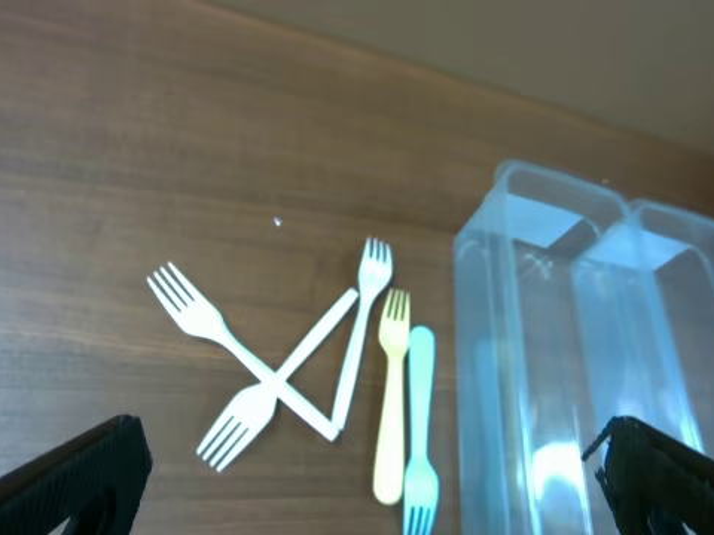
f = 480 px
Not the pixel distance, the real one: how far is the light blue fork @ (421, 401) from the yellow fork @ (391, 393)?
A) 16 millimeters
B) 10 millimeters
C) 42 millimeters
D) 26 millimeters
D)
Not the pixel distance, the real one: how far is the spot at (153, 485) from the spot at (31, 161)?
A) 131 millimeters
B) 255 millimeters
B)
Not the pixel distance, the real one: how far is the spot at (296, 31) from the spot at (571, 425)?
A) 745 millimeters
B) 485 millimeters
B)
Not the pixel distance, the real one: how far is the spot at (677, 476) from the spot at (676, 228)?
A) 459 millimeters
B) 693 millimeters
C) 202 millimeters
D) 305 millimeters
A)
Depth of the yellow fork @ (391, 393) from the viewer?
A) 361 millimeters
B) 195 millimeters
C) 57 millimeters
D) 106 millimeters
A)
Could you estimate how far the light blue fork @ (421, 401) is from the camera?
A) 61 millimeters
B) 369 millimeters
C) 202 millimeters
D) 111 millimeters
B)
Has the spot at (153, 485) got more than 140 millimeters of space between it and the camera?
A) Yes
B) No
A)
